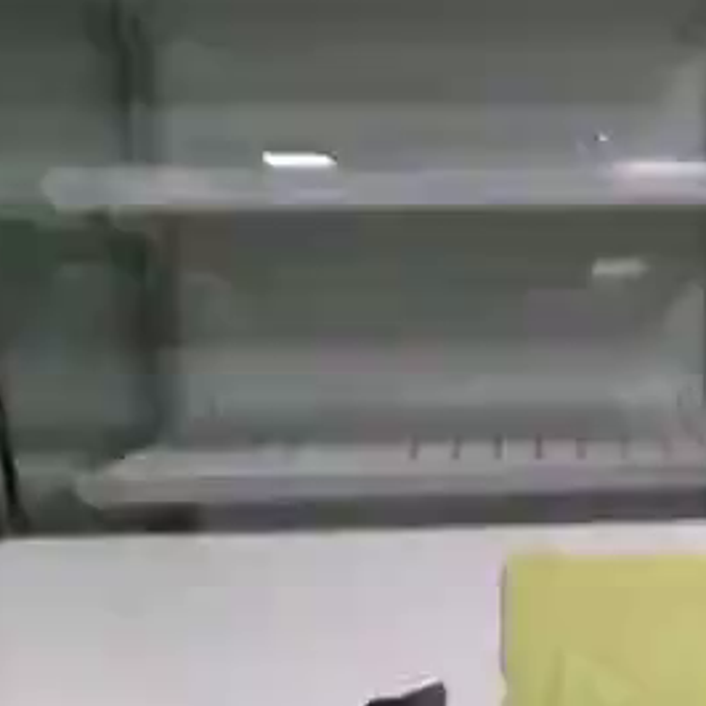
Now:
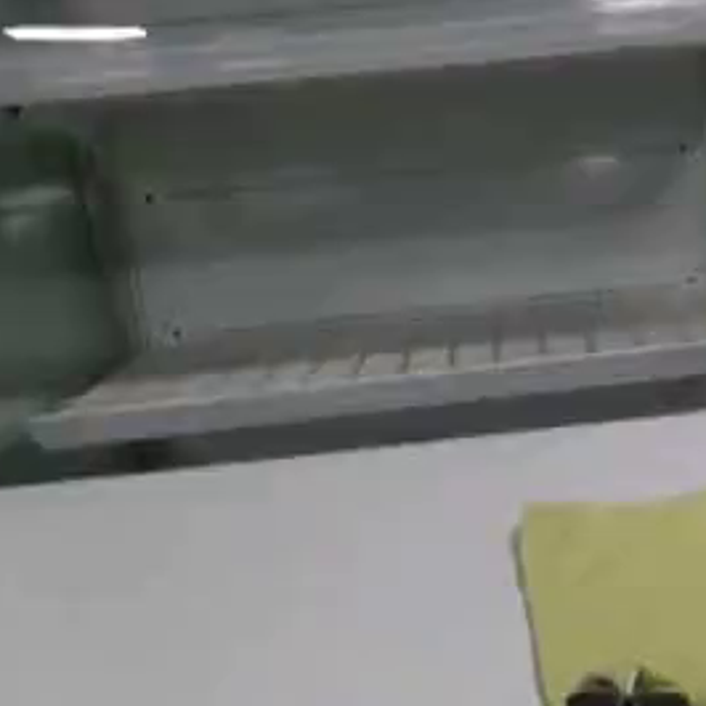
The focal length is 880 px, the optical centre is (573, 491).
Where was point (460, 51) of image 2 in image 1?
[488, 197]
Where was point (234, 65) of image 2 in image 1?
[295, 194]
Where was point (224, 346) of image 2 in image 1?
[253, 426]
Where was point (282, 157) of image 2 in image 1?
[325, 265]
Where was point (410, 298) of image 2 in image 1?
[425, 396]
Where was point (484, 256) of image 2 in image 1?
[496, 364]
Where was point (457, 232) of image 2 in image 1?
[474, 341]
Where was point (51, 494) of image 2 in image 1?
[110, 544]
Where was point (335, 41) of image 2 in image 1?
[383, 181]
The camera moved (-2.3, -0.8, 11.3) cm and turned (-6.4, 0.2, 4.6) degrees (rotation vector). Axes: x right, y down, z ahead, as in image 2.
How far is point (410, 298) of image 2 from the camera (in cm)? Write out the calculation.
Match in image 1: (425, 396)
Lens distortion: small
Corrected for the turn = (425, 396) rotated by (6.4, -0.2, -4.6) degrees = (408, 308)
Shift in y = 308 - 298 = 10 px
Pixels from centre = 308 - 491 = -183 px
Depth = (focal length * move down - pixels from centre * move ahead) / shift = (880 * (-0.8) - (-183) * 11.3) / 10 = (-704 - (-2067.9)) / 10 = 1363.9 / 10 = 136.4 cm
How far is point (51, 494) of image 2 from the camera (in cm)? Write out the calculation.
Match in image 1: (110, 544)
Lens distortion: small
Corrected for the turn = (110, 544) rotated by (6.4, -0.2, -4.6) degrees = (109, 483)
Shift in x = 109 - 51 = 58 px
Pixels from centre = 109 - 573 = -464 px
Depth = (focal length * move right - pixels from centre * move ahead) / shift = (880 * (-2.3) - (-464) * 11.3) / 58 = (-2024 - (-5243.2)) / 58 = 3219.2 / 58 = 55.5 cm
